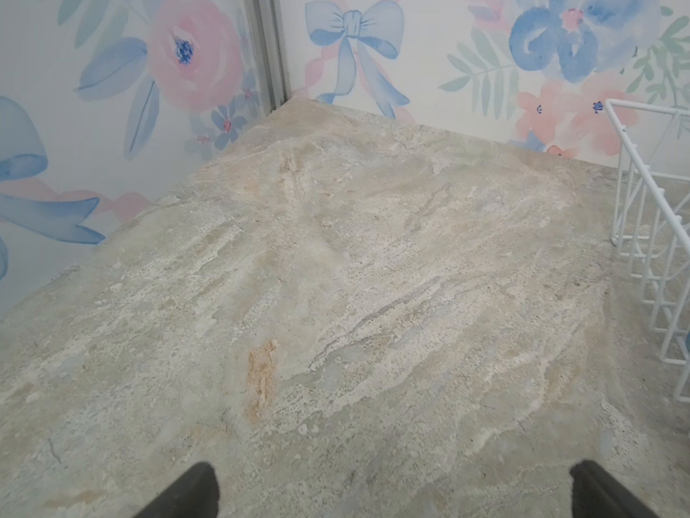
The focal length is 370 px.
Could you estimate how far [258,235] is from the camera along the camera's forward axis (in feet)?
1.180

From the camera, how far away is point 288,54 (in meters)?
0.573

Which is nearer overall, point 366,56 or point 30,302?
point 30,302

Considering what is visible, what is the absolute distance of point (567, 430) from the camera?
0.215 m

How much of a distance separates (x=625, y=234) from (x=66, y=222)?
1.813 ft

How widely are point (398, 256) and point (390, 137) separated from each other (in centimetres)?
21.3

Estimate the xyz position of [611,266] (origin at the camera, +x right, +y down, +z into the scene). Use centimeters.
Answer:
(25.2, 0.7, 31.1)

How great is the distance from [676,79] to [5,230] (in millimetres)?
674

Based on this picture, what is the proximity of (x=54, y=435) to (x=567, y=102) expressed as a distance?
1.858 feet

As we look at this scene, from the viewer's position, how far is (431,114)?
519 mm

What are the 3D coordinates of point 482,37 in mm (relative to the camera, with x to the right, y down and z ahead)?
(172, -254, 437)

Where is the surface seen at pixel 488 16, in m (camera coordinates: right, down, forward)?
(0.173, -0.270, 0.423)

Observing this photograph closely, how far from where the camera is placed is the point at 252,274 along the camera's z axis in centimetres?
32.5

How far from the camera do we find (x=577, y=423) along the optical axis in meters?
0.217

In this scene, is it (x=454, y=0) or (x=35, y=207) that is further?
(x=454, y=0)

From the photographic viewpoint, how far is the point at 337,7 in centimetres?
50.1

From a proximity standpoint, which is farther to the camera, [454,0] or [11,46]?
[454,0]

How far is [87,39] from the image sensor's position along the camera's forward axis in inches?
14.52

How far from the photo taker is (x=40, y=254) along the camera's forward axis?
14.85 inches

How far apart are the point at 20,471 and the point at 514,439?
0.942 ft

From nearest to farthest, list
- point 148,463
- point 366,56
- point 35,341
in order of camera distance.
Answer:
point 148,463 → point 35,341 → point 366,56

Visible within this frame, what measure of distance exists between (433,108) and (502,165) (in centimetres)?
13.9

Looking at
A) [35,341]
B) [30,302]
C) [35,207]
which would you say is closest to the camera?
[35,341]
